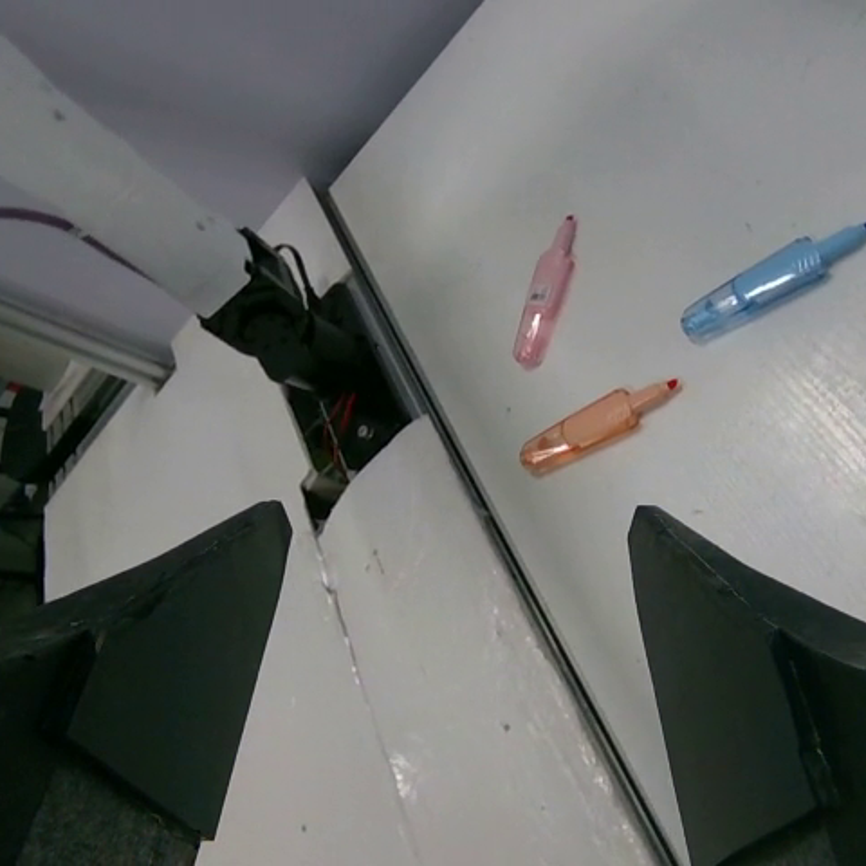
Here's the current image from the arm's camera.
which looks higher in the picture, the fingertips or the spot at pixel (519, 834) The fingertips are higher in the picture.
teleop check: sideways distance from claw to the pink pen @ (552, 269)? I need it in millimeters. Should be 53 millimeters to the right.
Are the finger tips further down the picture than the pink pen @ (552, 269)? Yes.
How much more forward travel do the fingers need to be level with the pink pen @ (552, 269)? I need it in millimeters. 332 millimeters more.
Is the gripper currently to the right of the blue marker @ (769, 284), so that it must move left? no
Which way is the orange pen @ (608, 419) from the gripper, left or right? Right, no doubt.
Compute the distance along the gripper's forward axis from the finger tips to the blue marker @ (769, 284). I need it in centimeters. 23.6 centimeters.
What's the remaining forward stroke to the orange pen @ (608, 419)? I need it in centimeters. About 20.5 centimeters, forward only.
